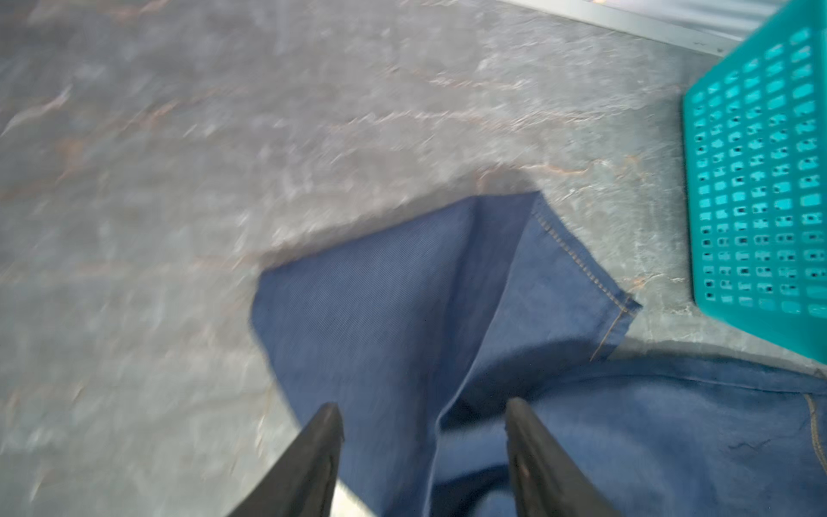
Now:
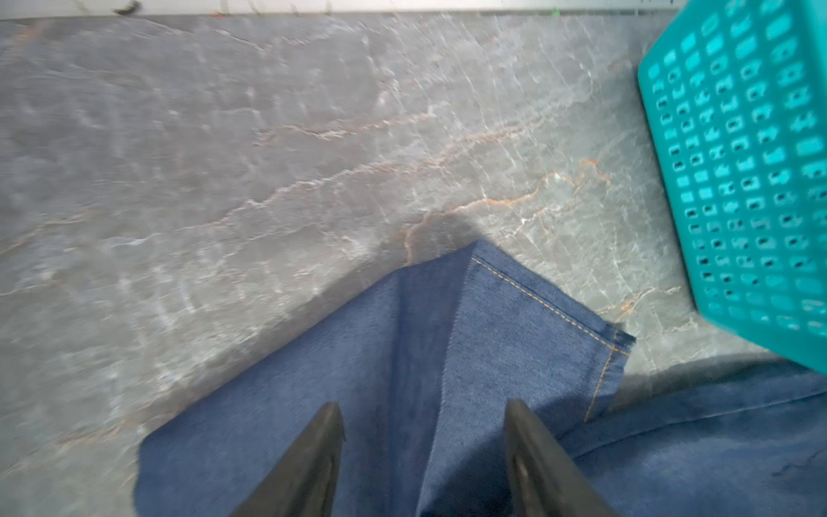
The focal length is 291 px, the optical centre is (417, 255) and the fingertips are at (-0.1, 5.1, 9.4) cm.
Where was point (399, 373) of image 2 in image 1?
[462, 277]
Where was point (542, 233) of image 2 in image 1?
[584, 205]
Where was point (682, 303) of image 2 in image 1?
[682, 291]
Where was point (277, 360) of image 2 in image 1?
[372, 240]
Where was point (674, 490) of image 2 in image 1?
[654, 422]
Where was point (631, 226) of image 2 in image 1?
[654, 219]
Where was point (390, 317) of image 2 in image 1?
[463, 230]
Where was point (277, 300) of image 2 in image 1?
[373, 200]
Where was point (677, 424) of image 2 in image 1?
[664, 376]
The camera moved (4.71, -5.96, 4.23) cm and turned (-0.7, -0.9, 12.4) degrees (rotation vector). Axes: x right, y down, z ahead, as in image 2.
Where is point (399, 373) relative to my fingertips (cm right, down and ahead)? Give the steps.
Same point in image 1: (462, 277)
Lens distortion: small
Without the rotation = (462, 277) rotated by (0.7, 0.9, -12.4) degrees = (470, 263)
Parallax in y = 263 - 373 = -110 px
Pixels from centre = 263 - 255 = 8 px
Depth = (focal length * move down - pixels from centre * move ahead) / parallax = (291 * (-5.96) - 8 * 4.23) / (-110) = (-1734.36 - 33.84) / (-110) = -1768.2 / (-110) = 16.1 cm
Right of the camera ≈ -1.0 cm
Down from the camera ≈ 6.1 cm
From the fingertips = (right, down, depth) - fingertips = (-1.0, 6.1, 16.1) - (-0.1, 5.1, 9.4) = (-0.9, 1.0, 6.7) cm
Would closing now pinch that exact spot? no
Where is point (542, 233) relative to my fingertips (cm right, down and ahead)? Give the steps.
Same point in image 1: (584, 205)
Lens distortion: small
Without the rotation = (584, 205) rotated by (0.7, 0.9, -12.4) degrees = (575, 165)
Parallax in y = 165 - 233 = -68 px
Pixels from centre = 165 - 255 = -90 px
Depth = (focal length * move down - pixels from centre * move ahead) / parallax = (291 * (-5.96) - (-90) * 4.23) / (-68) = (-1734.36 - (-380.7)) / (-68) = -1353.66 / (-68) = 19.9 cm
Right of the camera = (x - centre x) * depth / focal length = (542 - 417) * 19.9 / 291 = 8.5 cm
Down from the camera = (y - centre y) * depth / focal length = (233 - 255) * 19.9 / 291 = -1.5 cm
From the fingertips = (right, down, depth) - fingertips = (8.5, -1.5, 19.9) - (-0.1, 5.1, 9.4) = (8.6, -6.6, 10.5) cm
Would closing now pinch that exact spot? no
